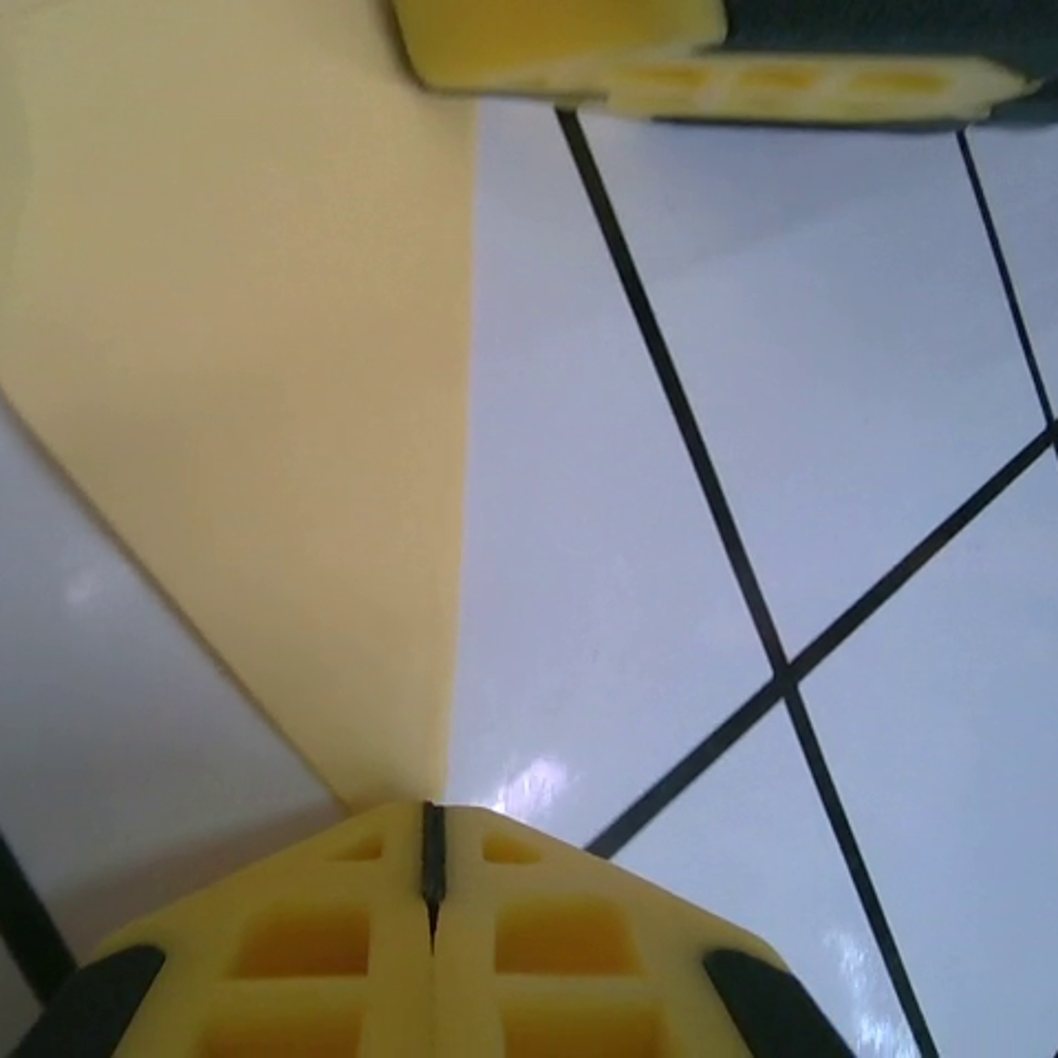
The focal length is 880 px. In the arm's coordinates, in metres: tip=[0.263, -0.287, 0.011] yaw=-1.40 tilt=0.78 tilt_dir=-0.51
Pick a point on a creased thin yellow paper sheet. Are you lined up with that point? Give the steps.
Creased thin yellow paper sheet: pixel (184, 214)
Going straight down, the gripper lands at: (417, 844)
Error right in the image ≈ -0.028 m
Error up in the image ≈ 0.066 m
Image right, in the arm's axes = (cos(yaw), sin(yaw)) = (cos(-1.40), sin(-1.40)) = (0.170, -0.985)
Image up, in the arm's axes = (-sin(yaw), cos(yaw)) = (0.985, 0.170)
Move = error right * image right + error up * image up = -0.028 * (0.170, -0.985) + 0.066 * (0.985, 0.170) = (0.060, 0.039) m
New position = tip + move = (0.263, -0.287) + (0.060, 0.039) = (0.323, -0.248) m
Length of the move = sqrt(0.060^2 + 0.039^2) = 0.072 m
Lined up (within 0.02 m)? 0.072 >= 0.02, so no
